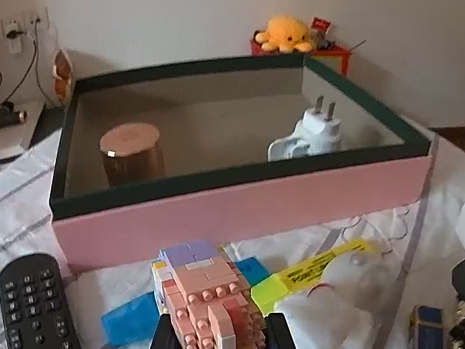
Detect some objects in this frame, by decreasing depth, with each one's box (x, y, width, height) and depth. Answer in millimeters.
1. orange plush toy: [254, 15, 61, 39]; 1101 mm
2. white power adapter: [267, 97, 75, 65]; 266 mm
3. pink box: [53, 156, 377, 116]; 224 mm

